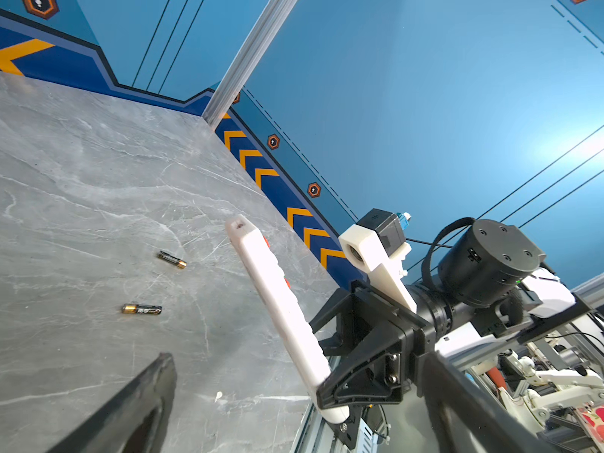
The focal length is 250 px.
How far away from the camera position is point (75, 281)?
0.979 ft

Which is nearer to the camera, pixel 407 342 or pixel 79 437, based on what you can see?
pixel 79 437

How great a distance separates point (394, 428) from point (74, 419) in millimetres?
546

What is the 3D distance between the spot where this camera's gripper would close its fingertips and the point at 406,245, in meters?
0.16

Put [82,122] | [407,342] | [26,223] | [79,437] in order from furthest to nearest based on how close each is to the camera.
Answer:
[82,122], [26,223], [407,342], [79,437]

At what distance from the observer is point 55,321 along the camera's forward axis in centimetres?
26.5

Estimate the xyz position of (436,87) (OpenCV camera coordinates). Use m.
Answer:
(0.330, -0.320, 0.618)

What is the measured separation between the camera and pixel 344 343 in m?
0.27

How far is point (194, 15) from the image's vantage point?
0.58 m

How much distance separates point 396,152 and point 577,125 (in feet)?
1.18

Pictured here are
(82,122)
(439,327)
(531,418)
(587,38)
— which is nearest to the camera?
(439,327)

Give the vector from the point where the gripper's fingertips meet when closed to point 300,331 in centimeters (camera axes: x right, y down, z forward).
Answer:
(0.0, 1.9, 8.2)

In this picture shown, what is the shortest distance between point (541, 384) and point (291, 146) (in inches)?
50.09

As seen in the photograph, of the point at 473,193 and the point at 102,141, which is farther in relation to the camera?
the point at 473,193

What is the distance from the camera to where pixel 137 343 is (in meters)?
0.30

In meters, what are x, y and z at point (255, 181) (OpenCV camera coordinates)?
(-0.158, -0.145, 0.860)

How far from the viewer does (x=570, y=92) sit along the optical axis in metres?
0.53

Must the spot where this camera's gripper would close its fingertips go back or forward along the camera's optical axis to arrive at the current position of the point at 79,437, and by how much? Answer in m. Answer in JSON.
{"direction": "back", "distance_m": 0.036}

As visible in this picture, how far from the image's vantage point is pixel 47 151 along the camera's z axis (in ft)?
1.22

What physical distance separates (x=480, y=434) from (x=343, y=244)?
0.527 feet

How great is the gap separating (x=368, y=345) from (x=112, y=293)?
312 millimetres

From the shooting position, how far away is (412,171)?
0.68 meters

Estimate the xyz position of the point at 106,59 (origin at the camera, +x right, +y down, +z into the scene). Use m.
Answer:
(-0.408, -0.326, 0.522)

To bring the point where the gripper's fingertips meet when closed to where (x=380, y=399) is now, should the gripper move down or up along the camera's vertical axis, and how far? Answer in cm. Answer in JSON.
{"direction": "down", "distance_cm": 8.4}

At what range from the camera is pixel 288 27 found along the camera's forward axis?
72.1 centimetres

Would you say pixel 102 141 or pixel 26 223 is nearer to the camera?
pixel 26 223

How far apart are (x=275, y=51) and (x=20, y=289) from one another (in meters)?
0.77
